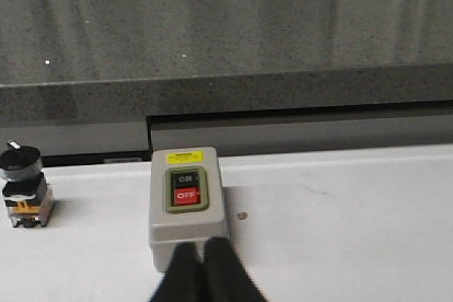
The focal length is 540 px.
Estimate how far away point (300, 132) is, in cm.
54.2
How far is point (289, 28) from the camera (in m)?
0.58
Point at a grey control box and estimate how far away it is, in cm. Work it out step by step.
Pixel: (187, 211)
Opposite edges: (150, 212), (224, 204)
Span in the image = √((224 - 150)² + (212 - 204)²) = 74 px
True span ≈ 5.6 cm
Distance = focal length × true span / span in the image = 540 × 5.6 / 74 = 40.9 cm
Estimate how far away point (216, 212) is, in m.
0.40
